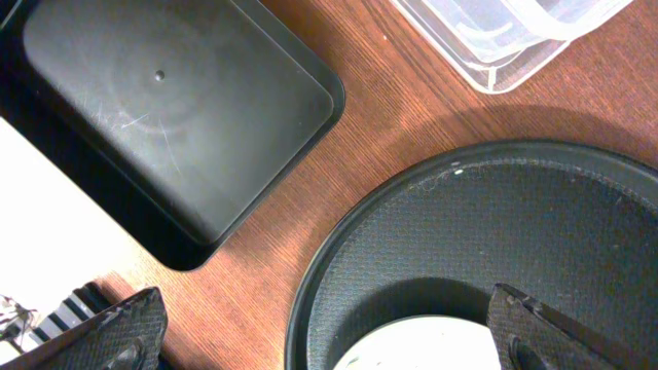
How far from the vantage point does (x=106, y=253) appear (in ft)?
0.965

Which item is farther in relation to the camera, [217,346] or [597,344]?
[217,346]

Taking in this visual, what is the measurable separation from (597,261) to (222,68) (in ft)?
1.109

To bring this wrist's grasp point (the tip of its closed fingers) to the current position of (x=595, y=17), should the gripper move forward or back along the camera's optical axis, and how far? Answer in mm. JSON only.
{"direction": "forward", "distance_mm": 61}

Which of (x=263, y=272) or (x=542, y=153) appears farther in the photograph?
(x=263, y=272)

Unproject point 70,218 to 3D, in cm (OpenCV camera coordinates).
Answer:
(-23.0, 2.9, 29.3)

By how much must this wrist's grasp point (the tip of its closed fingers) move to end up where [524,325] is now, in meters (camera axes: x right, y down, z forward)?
(0.047, -0.001, -0.017)

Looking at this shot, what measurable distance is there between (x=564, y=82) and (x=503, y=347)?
0.805 ft

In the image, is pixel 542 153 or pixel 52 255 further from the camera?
pixel 52 255

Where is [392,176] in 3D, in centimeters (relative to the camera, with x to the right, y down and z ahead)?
(5.0, -0.8, 27.0)

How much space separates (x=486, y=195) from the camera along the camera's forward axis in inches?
10.38

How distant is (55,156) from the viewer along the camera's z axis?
0.251 meters

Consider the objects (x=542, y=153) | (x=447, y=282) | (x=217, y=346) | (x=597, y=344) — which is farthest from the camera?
(x=217, y=346)

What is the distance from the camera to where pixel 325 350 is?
0.288 metres

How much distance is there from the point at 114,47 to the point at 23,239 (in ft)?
0.631

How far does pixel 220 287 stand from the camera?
0.954 feet

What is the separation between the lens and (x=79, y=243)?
0.967 ft

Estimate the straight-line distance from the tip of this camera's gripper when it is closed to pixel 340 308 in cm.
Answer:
20.1

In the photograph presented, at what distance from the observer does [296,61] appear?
0.261m

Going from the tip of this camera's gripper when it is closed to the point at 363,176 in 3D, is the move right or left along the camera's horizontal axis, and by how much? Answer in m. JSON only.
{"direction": "right", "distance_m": 0.028}

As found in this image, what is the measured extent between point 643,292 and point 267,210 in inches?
12.20

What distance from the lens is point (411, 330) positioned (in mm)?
269

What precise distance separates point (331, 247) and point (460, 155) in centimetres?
12.3

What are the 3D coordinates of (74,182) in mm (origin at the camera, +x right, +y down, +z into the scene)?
(-189, -3, 244)

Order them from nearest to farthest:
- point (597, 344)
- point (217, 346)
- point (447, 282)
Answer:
point (597, 344) < point (447, 282) < point (217, 346)

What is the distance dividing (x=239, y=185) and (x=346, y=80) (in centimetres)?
12.2

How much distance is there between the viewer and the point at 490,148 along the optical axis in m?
0.251
